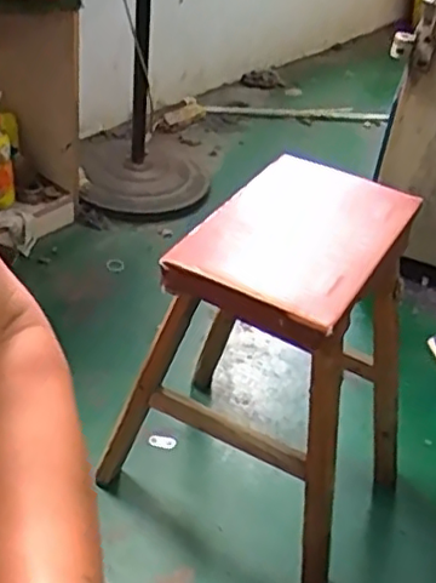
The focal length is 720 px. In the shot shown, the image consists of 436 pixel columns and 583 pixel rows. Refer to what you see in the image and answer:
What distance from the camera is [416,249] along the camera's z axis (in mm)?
1860

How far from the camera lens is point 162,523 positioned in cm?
114.3

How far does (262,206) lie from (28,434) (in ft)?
2.501

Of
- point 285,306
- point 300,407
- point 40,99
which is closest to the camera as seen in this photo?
point 285,306

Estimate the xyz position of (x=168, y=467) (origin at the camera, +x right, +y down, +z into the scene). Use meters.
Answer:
(-0.088, 0.315, 1.295)

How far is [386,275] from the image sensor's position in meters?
1.086

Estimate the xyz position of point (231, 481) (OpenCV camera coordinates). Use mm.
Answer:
(24, 336, 1278)

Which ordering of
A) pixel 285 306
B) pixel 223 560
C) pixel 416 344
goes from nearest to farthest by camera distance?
pixel 285 306, pixel 223 560, pixel 416 344

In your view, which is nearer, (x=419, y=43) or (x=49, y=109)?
(x=419, y=43)

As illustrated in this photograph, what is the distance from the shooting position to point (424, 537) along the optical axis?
4.065 feet

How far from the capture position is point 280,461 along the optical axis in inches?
40.12

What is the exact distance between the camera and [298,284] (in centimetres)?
87.7

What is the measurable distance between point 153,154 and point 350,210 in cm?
123.8

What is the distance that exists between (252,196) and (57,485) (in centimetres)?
77.6

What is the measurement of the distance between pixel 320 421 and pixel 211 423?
16.3 centimetres

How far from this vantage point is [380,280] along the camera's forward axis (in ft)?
3.587

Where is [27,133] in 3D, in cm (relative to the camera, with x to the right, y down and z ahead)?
(-48.3, -39.9, 182.4)

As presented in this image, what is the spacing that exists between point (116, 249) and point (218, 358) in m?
0.530

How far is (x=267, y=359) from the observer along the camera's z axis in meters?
1.527

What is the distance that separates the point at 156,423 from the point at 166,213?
0.779 metres

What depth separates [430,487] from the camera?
1.374m

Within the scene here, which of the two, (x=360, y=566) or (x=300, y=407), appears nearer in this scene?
(x=360, y=566)
